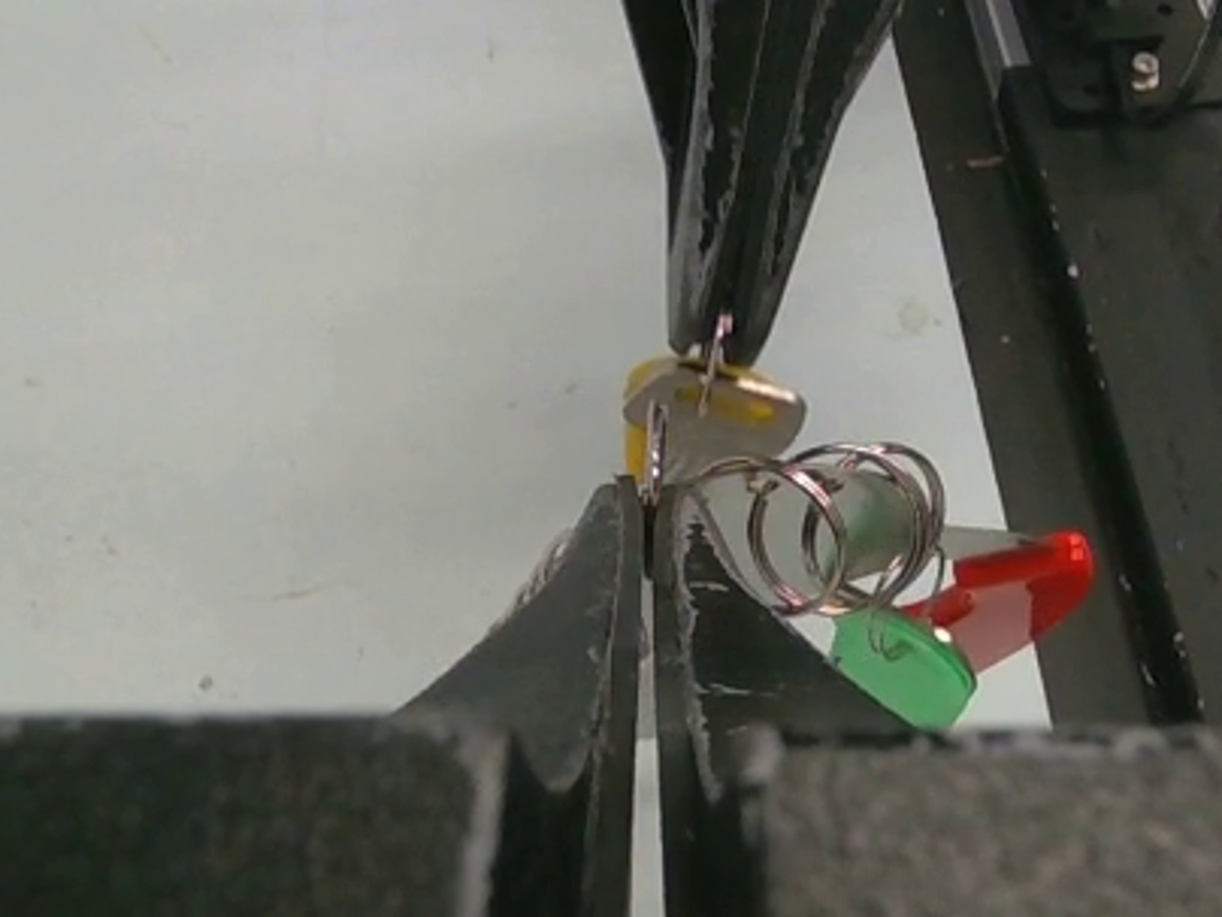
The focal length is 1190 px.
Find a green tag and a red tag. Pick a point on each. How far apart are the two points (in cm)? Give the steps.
Green tag: at (914, 673), depth: about 21.9 cm
Red tag: at (1008, 597), depth: about 22.1 cm
Offset across the image: about 2.3 cm
Depth offset = 22.1 - 21.9 = 0.2 cm
Distance = sqrt(offset across the image^2 + depth offset^2) = sqrt(2.3^2 + 0.2^2) = 2.3 cm
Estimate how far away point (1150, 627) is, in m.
0.355
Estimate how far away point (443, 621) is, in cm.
35.7
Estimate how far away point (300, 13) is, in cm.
49.4
